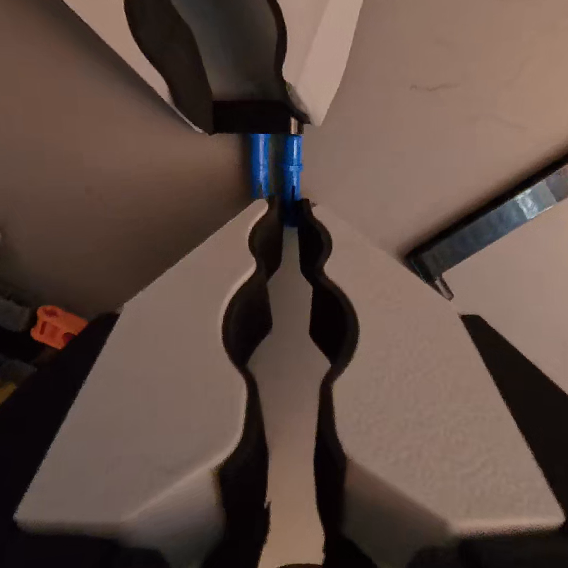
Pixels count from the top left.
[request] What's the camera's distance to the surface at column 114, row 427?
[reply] 7.6cm
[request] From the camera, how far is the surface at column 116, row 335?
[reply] 9.0cm
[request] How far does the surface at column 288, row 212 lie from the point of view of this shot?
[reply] 14.8cm
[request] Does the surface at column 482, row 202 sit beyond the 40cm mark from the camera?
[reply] no
